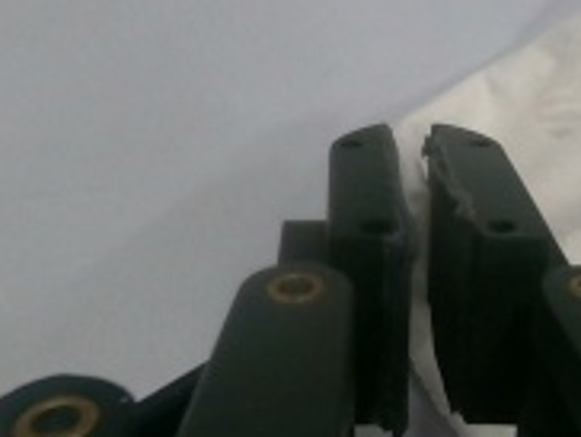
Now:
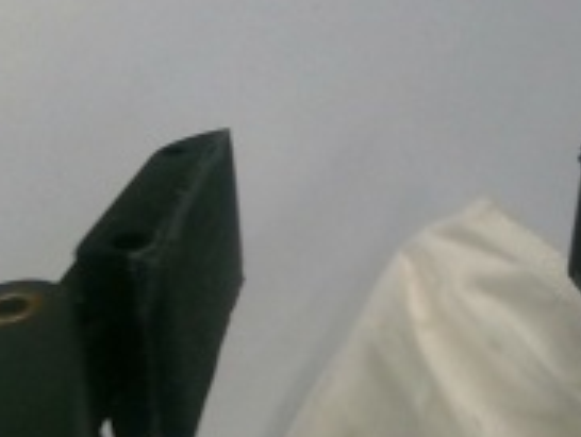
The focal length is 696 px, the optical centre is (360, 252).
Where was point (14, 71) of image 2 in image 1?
out of view
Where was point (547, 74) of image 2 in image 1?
out of view
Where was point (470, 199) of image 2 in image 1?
out of view
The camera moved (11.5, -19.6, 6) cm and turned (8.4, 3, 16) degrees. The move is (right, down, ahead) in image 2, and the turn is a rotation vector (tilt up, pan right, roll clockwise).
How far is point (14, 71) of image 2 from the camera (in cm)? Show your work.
In image 1: out of view, so can't triangulate
Depth by eye ~ 19.5 cm
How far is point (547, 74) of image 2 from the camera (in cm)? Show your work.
In image 1: out of view, so can't triangulate
Depth by eye ~ 21.3 cm
